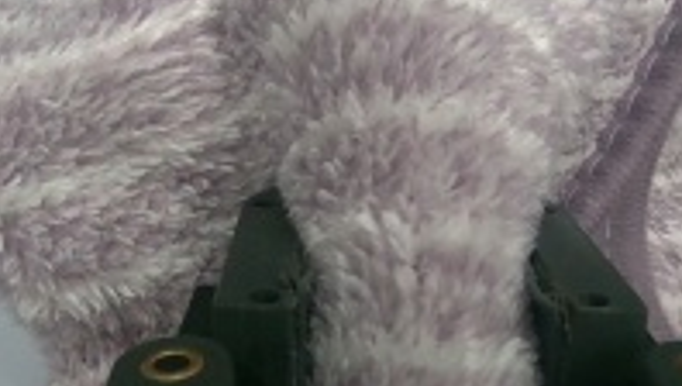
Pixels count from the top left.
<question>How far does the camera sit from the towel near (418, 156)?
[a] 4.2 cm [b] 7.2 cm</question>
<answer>[b]</answer>
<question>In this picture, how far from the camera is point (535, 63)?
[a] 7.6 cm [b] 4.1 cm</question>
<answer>[a]</answer>
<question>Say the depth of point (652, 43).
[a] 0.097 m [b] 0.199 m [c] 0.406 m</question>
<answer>[a]</answer>
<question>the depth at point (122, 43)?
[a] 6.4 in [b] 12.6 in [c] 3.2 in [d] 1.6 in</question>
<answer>[c]</answer>
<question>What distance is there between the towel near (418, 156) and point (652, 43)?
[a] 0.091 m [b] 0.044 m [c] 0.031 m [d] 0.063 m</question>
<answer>[b]</answer>
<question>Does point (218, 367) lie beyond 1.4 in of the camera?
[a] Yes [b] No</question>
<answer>[a]</answer>
